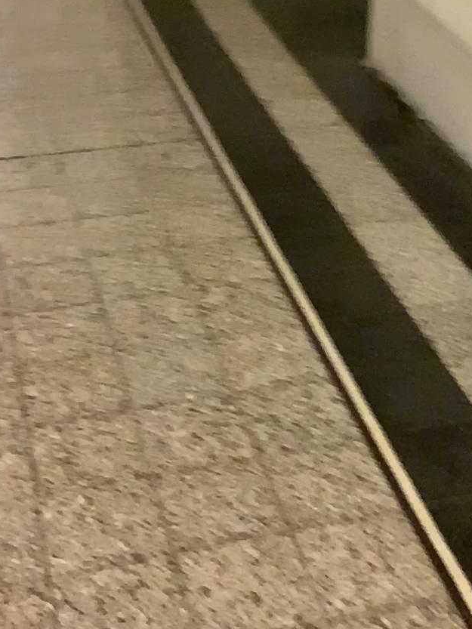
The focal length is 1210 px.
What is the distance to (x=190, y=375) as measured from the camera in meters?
2.41

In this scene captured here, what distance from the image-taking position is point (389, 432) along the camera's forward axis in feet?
7.40

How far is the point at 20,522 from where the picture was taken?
205 centimetres

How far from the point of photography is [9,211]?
300 cm

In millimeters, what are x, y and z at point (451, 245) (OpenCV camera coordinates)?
(509, -163, 2837)

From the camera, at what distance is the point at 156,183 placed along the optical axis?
10.3ft

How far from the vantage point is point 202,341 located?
2.52 meters

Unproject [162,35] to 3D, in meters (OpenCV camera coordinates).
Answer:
(-0.25, -0.94, 4.05)

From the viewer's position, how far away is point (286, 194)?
10.1ft

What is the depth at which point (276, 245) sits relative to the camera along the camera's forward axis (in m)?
2.85

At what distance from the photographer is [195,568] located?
6.44ft
